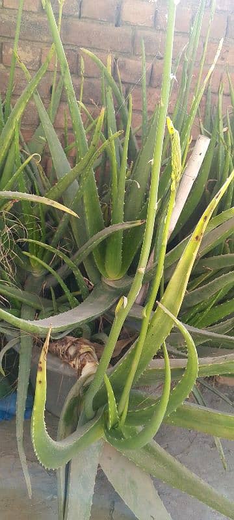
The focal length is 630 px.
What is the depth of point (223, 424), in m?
1.030
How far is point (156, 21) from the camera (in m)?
2.111
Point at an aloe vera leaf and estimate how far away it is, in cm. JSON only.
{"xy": [62, 171], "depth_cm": 136.9}
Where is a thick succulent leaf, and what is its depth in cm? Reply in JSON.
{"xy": [24, 376], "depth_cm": 126.6}
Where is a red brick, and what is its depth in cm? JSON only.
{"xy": [96, 36], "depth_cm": 207.3}
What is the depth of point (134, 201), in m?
1.382
